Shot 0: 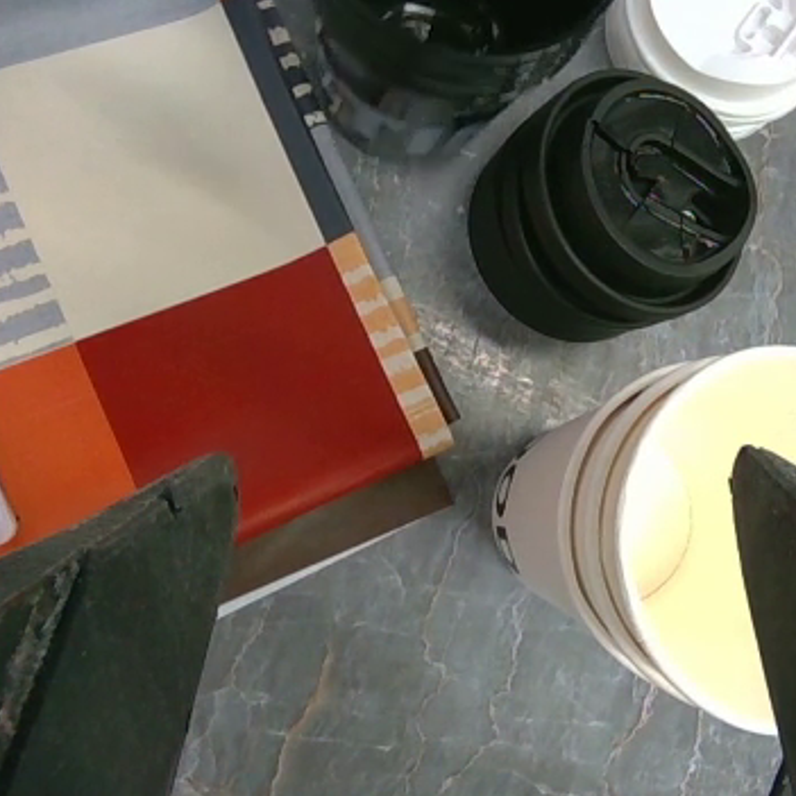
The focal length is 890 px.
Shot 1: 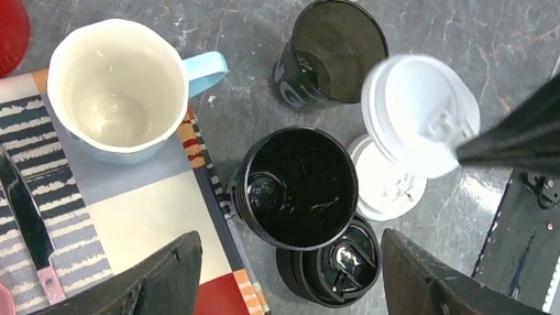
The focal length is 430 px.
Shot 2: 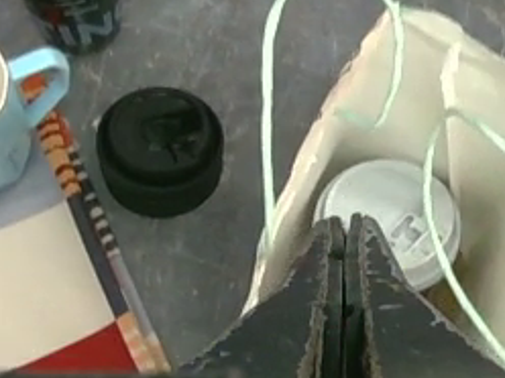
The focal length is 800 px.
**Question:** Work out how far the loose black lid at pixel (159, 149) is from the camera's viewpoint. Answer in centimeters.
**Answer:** 55.8 cm.

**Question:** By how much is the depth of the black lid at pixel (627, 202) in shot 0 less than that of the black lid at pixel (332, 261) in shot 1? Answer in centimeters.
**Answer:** 8.2 cm.

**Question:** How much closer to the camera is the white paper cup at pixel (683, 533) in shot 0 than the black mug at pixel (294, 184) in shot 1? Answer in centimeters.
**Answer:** 8.0 cm.

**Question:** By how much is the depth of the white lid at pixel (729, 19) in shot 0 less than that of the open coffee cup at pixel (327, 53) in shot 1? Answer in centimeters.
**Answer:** 6.4 cm.

